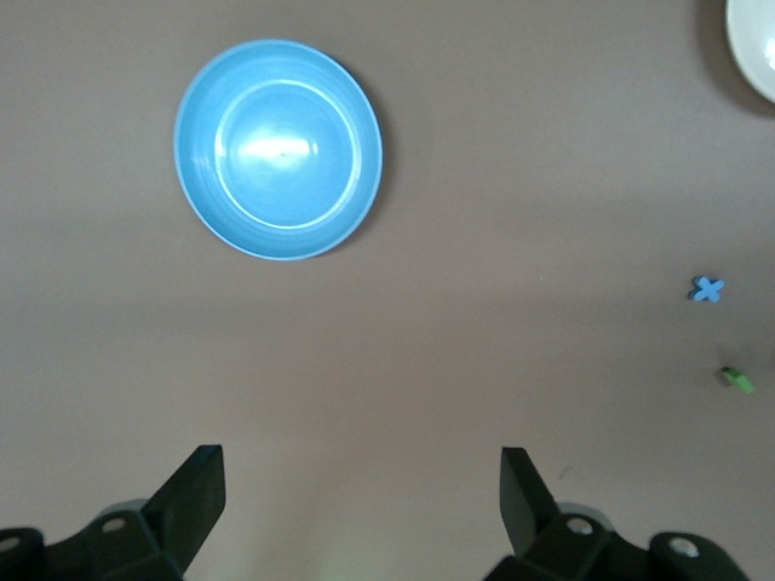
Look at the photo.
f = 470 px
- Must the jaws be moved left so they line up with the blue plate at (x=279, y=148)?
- Yes.
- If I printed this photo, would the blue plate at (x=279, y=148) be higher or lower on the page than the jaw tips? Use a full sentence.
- The blue plate at (x=279, y=148) is higher in the photo.
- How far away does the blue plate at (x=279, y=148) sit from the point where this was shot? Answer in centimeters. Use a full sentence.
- The picture puts the blue plate at (x=279, y=148) at a depth of 45.8 centimetres.
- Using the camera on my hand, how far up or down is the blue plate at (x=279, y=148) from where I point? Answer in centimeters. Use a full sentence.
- On the wrist cam picture, the blue plate at (x=279, y=148) is away from where the fingers aim, vertically, by 18.0 centimetres up.
